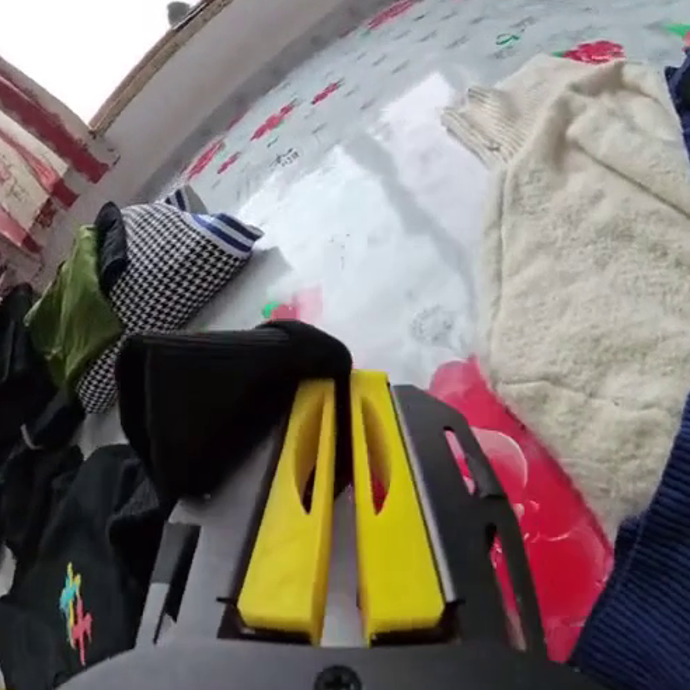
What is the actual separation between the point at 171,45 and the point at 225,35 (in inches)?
8.85

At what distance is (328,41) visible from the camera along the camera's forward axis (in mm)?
1305

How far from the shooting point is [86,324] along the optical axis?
576 millimetres

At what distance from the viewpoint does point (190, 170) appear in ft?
4.596

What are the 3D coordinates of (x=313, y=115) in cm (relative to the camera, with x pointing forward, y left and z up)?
(84.7, 6.7, 54.0)

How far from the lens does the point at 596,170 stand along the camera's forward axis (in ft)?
0.936

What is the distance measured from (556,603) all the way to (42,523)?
83.5cm

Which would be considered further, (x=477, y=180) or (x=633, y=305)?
(x=477, y=180)

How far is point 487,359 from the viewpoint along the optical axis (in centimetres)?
25.2

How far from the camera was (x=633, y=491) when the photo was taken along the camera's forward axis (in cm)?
15.4

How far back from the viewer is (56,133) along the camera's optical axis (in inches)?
52.39

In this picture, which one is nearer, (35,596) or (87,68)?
(35,596)

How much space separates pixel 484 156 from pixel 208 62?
62.76 inches

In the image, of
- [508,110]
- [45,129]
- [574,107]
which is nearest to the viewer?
[574,107]

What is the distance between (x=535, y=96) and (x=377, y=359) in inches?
14.75

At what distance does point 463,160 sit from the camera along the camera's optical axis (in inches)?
16.70

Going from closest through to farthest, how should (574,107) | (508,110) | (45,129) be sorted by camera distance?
(574,107)
(508,110)
(45,129)

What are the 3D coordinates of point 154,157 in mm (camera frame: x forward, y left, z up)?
(1610, 870, 893)

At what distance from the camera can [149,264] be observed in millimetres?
575

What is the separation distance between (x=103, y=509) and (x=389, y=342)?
1.432 feet

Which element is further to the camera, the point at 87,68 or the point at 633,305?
the point at 87,68

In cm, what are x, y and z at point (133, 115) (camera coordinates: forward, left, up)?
(144.3, 91.2, 104.1)
